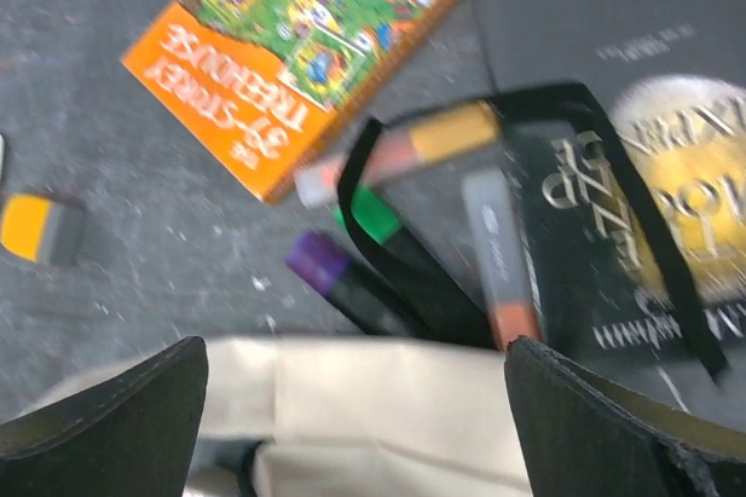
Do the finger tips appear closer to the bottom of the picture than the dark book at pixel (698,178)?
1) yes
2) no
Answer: 1) yes
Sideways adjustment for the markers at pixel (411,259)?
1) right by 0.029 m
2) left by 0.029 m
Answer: 1) right by 0.029 m
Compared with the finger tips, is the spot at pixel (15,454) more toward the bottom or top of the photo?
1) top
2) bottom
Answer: 2) bottom
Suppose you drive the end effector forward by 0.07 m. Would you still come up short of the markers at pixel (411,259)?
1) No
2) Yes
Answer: 2) Yes
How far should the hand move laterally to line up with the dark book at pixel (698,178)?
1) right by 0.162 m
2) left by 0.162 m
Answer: 1) right by 0.162 m
